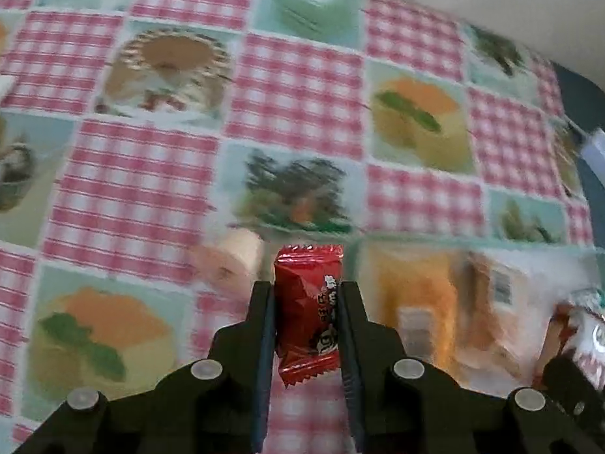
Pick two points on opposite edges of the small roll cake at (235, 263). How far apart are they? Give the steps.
Real size ≈ 4.8 cm
Edge pixels: (212, 288), (260, 239)
Size in pixels = √((260 - 212)² + (288 - 239)²) = 69 px
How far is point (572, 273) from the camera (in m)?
0.344
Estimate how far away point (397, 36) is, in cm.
41.0
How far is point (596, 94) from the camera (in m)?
0.513
